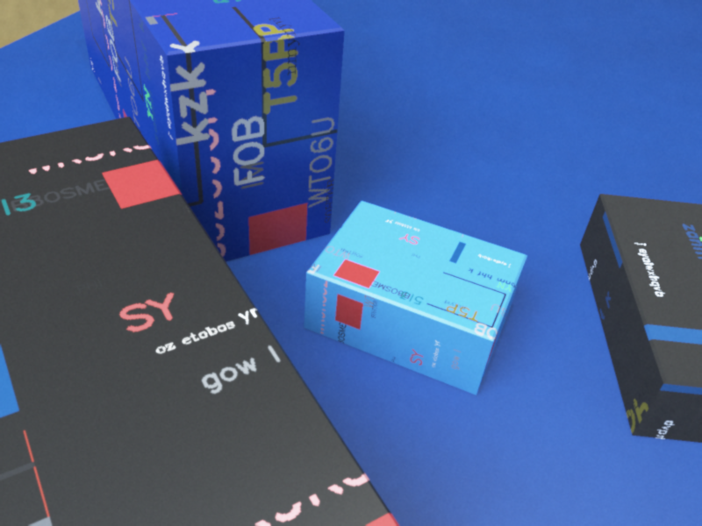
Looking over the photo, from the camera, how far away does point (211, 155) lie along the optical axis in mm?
234

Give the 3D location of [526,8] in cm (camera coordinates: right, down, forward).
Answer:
(12.6, -18.4, 49.4)

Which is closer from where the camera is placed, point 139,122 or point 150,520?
point 150,520

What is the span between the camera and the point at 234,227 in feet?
0.85

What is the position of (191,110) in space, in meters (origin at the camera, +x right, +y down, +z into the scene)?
(-0.051, -0.049, 0.220)

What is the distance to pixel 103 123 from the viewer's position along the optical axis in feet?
0.74

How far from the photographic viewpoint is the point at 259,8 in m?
0.23

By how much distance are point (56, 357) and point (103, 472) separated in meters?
0.03

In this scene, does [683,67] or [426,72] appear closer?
[426,72]

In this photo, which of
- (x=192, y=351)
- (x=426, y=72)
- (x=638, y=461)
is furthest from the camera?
(x=426, y=72)

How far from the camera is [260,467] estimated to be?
0.448 feet

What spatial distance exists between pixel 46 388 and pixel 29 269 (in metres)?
0.04

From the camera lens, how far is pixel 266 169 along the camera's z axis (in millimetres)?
249

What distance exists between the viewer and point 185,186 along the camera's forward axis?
23.7 cm

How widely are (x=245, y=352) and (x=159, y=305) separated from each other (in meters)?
0.03

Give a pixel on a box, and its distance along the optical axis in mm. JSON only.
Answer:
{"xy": [413, 294], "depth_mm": 223}

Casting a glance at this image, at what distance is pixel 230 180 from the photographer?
0.24 m

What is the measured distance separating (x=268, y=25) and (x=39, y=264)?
0.348 ft
